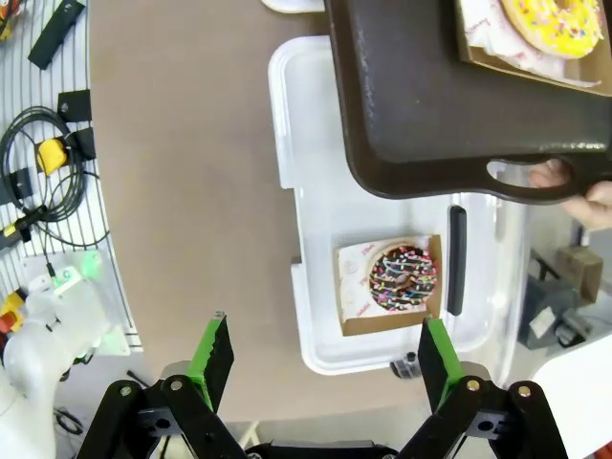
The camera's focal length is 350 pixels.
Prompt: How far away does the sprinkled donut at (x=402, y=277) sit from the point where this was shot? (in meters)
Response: 0.433m.

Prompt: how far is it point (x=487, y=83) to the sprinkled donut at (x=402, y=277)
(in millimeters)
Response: 269mm.

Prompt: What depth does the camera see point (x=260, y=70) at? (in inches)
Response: 15.4in.

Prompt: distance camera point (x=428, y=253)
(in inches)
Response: 17.1in.

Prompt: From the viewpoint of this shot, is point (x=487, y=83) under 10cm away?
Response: No.

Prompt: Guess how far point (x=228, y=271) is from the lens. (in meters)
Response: 0.462m.

